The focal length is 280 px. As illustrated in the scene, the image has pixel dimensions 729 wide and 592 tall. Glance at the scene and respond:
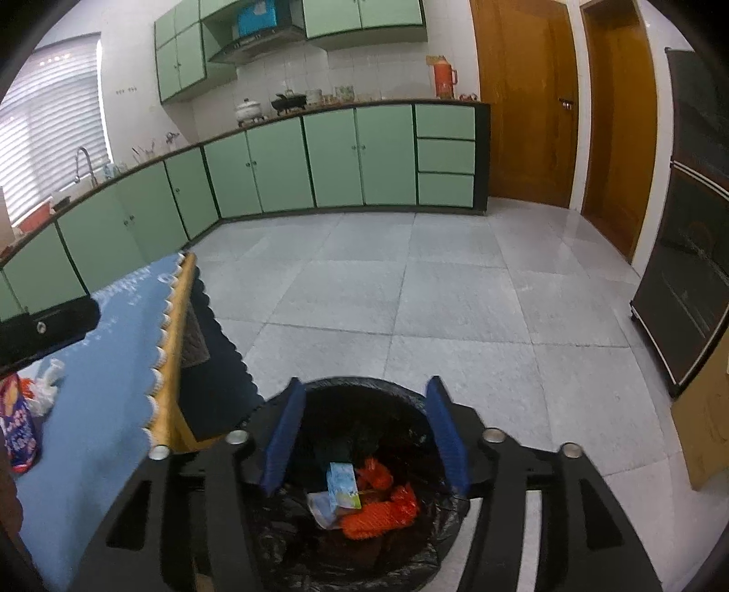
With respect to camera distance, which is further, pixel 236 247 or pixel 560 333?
pixel 236 247

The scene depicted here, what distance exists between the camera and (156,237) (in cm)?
149.4

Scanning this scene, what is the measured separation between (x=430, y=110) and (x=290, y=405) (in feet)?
5.970

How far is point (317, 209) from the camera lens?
196.7cm

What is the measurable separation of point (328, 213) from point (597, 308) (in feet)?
5.938

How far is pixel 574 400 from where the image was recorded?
638 mm

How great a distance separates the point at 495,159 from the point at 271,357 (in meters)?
2.207

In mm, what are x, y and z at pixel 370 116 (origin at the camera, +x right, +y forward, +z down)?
(35, 1449, -1220)

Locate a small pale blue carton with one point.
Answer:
[343, 487]

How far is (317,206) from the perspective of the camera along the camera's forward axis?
195.0cm

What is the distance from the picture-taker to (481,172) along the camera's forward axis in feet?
5.023

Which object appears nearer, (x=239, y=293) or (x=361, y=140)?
(x=239, y=293)

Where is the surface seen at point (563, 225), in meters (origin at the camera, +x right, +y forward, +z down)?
(1.453, 1.605, -0.628)

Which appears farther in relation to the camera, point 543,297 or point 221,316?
point 221,316

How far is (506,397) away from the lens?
2.300 ft

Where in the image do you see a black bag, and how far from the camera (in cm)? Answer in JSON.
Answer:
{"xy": [365, 385], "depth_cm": 43.4}

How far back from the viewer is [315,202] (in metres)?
1.938

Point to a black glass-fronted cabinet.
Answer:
[684, 283]

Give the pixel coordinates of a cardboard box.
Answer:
(706,433)

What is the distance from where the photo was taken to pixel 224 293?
1.278 meters

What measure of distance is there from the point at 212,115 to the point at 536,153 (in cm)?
306.1
